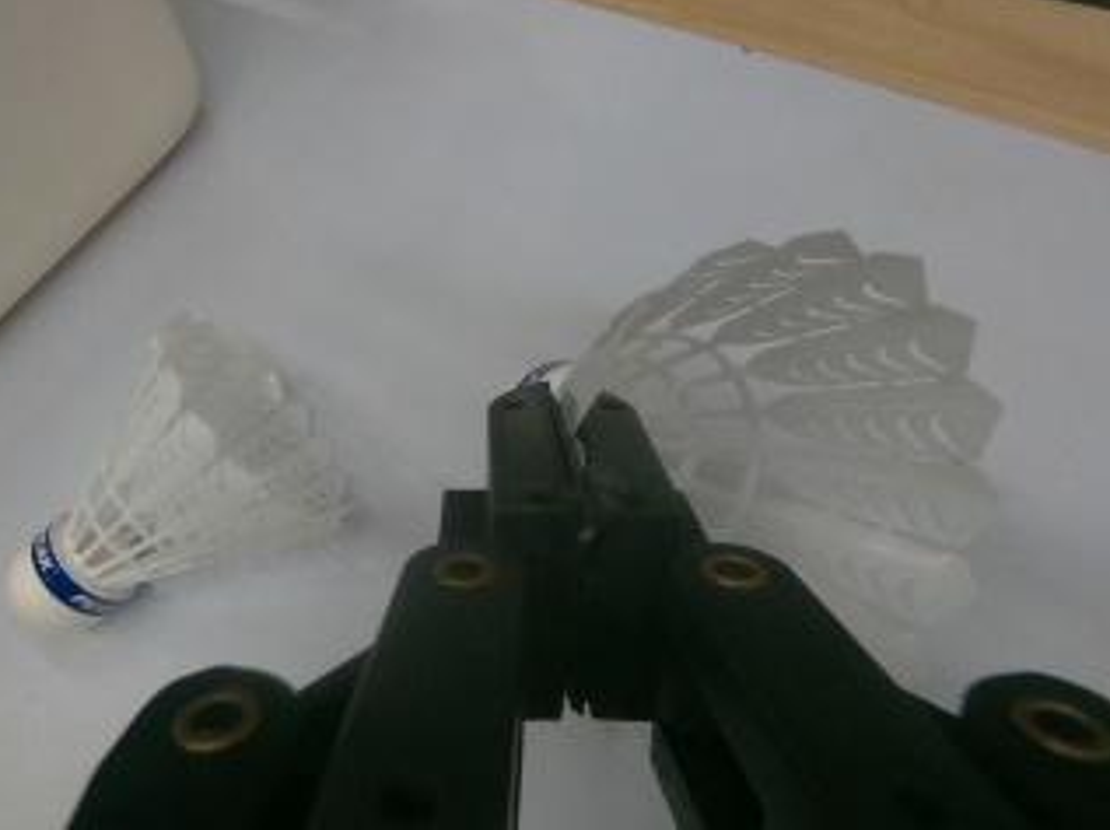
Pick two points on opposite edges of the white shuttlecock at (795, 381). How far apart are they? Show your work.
Physical span ≈ 6.7 cm
Edge pixels: (672, 282), (978, 528)
Apparent span = sqrt((978 - 672)^2 + (528 - 282)^2) = 393 px
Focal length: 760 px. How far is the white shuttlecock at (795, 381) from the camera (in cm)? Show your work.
Depth = focal length * physical span / apparent span = 760 * 6.7 / 393 = 13.0 cm
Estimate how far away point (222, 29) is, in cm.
30.4
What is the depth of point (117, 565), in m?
0.172
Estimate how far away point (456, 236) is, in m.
0.239
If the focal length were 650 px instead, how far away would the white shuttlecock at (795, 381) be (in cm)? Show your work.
Depth = focal length * physical span / apparent span = 650 * 6.7 / 393 = 11.1 cm
